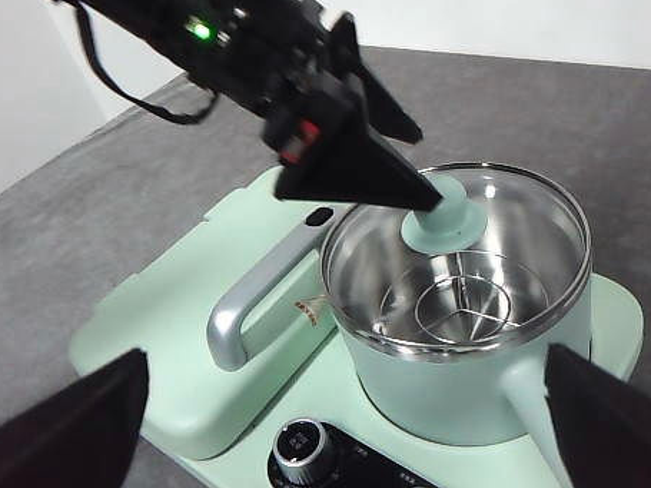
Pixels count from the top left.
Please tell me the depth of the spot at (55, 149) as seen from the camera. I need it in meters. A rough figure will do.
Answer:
About 1.60 m from the camera.
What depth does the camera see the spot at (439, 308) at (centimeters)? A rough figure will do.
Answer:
Estimated at 40 cm.
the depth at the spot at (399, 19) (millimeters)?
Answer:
It's 897 mm away.
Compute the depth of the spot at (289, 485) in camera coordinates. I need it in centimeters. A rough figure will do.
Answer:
The camera is 39 cm from the spot at (289, 485).
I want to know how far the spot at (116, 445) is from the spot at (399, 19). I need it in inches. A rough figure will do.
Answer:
My estimate is 34 in.
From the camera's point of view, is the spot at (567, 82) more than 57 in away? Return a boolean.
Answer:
False
